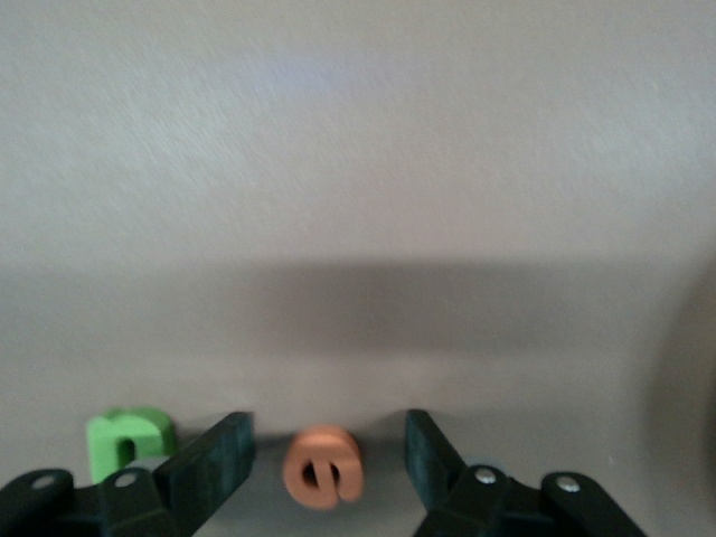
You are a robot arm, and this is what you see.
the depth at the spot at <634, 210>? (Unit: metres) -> By my estimate, the spot at <634, 210> is 0.144 metres from the camera.
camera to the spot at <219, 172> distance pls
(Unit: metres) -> The spot at <219, 172> has a depth from the camera of 0.136 metres.
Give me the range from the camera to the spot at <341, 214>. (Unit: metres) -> The camera's distance to the spot at <341, 214> comes out to 0.139 metres.
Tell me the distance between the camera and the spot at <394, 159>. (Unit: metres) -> The distance from the camera to the spot at <394, 159> is 0.138 metres.
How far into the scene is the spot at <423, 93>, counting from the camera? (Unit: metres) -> The estimated depth of the spot at <423, 93> from the camera is 0.136 metres.
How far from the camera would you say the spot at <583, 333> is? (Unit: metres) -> In camera coordinates, the spot at <583, 333> has a depth of 0.148 metres.
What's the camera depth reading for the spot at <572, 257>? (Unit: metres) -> The spot at <572, 257> appears at a camera distance of 0.145 metres.
